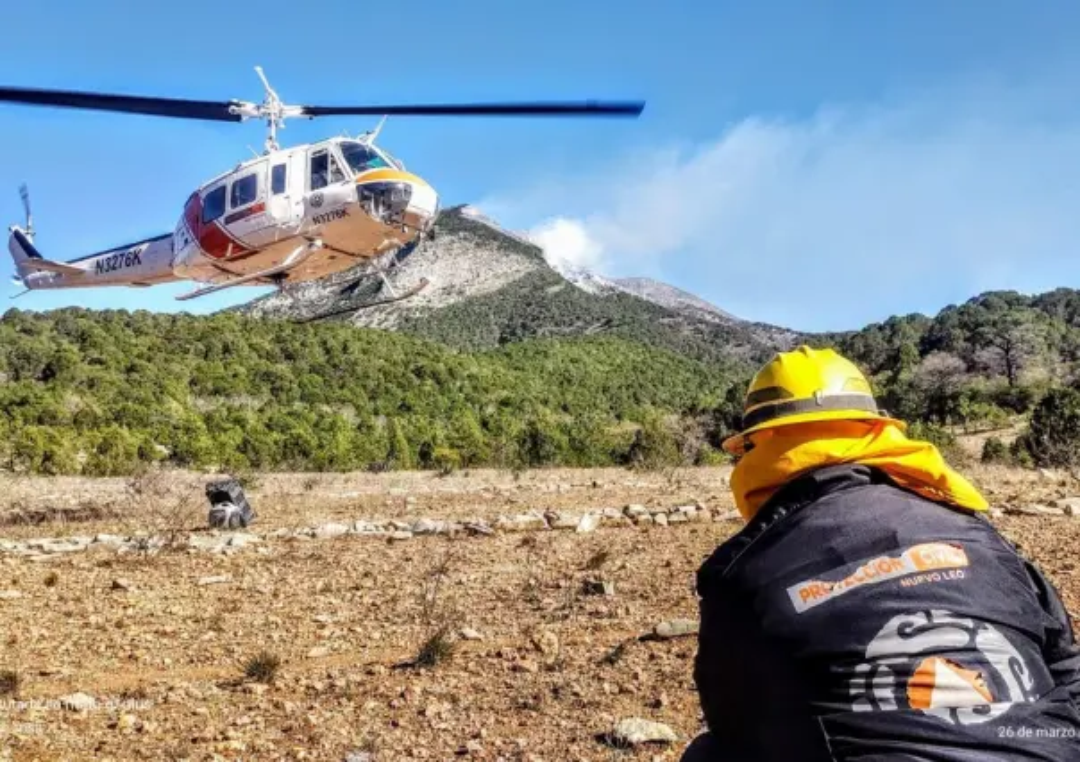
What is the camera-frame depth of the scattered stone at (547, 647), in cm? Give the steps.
Edges: (546, 629), (546, 664)
Physical span parallel to the image plane ≈ 21.4 cm
Apparent span = 664 - 629 = 35 px
Focal length ≈ 890 px
Distance from the camera = focal length * physical span / apparent span = 890 * 21.4 / 35 = 544.2 cm
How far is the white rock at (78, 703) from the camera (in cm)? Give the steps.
Edges: (60, 703), (97, 703)
Physical span parallel to the image plane ≈ 20.2 cm
Apparent span = 97 - 60 = 37 px
Distance from the camera = focal length * physical span / apparent span = 890 * 20.2 / 37 = 485.9 cm
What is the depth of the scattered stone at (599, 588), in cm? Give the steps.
Edges: (581, 587), (614, 588)
Physical span parallel to the image plane ≈ 25.7 cm
Apparent span = sqrt((614 - 581)^2 + (588 - 587)^2) = 33 px
Distance from the camera = focal length * physical span / apparent span = 890 * 25.7 / 33 = 693.1 cm
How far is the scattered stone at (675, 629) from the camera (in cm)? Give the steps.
Edges: (653, 631), (698, 626)
Physical span parallel to the image plane ≈ 27.9 cm
Apparent span = sqrt((698 - 653)^2 + (631 - 626)^2) = 45 px
Distance from the camera = focal length * physical span / apparent span = 890 * 27.9 / 45 = 551.8 cm
